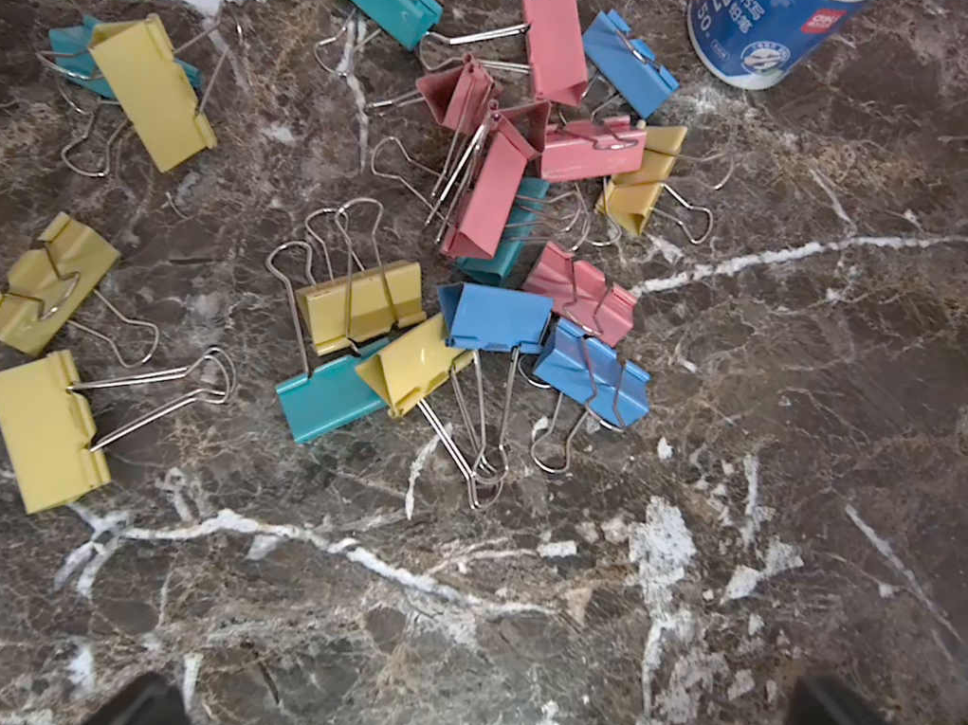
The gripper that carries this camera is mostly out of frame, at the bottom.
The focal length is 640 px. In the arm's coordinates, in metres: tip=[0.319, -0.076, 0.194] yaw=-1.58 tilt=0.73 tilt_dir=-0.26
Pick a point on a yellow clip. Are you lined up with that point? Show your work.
Yellow clip: at (129, 47)
Spot straight below the gripper: (391, 579)
Gap right in the image ≈ -0.106 m
Gap up in the image ≈ 0.183 m
Image right, in the arm's axes = (cos(yaw), sin(yaw)) = (cos(-1.58), sin(-1.58)) = (-0.009, -1.000)
Image up, in the arm's axes = (-sin(yaw), cos(yaw)) = (1.000, -0.009)
Move = gap right · image right + gap up · image up = -0.106 · (-0.009, -1.000) + 0.183 · (1.000, -0.009) = (0.184, 0.104) m
New position = tip + move = (0.319, -0.076) + (0.184, 0.104) = (0.503, 0.028) m
Distance to move = √(0.184² + 0.104²) = 0.211 m
Lined up (within 0.02 m)? 0.211 ≥ 0.02, so no
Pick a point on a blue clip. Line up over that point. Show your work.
Blue clip: at (622, 55)
Spot straight below the gripper: (391, 579)
Gap right in the image ≈ 0.106 m
Gap up in the image ≈ 0.234 m
Image right, in the arm's axes = (cos(yaw), sin(yaw)) = (cos(-1.58), sin(-1.58)) = (-0.009, -1.000)
Image up, in the arm's axes = (-sin(yaw), cos(yaw)) = (1.000, -0.009)
Move = gap right · image right + gap up · image up = 0.106 · (-0.009, -1.000) + 0.234 · (1.000, -0.009) = (0.233, -0.108) m
New position = tip + move = (0.319, -0.076) + (0.233, -0.108) = (0.552, -0.184) m
Distance to move = √(0.233² + (-0.108)²) = 0.257 m
Lined up already (within 0.02 m)? 0.257 ≥ 0.02, so no
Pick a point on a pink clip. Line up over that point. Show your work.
Pink clip: at (552, 11)
Spot straight below the gripper: (391, 579)
Gap right in the image ≈ 0.069 m
Gap up in the image ≈ 0.251 m
Image right, in the arm's axes = (cos(yaw), sin(yaw)) = (cos(-1.58), sin(-1.58)) = (-0.009, -1.000)
Image up, in the arm's axes = (-sin(yaw), cos(yaw)) = (1.000, -0.009)
Move = gap right · image right + gap up · image up = 0.069 · (-0.009, -1.000) + 0.251 · (1.000, -0.009) = (0.250, -0.071) m
New position = tip + move = (0.319, -0.076) + (0.250, -0.071) = (0.569, -0.147) m
Distance to move = √(0.250² + (-0.071)²) = 0.260 m
Lined up already (within 0.02 m)? 0.260 ≥ 0.02, so no
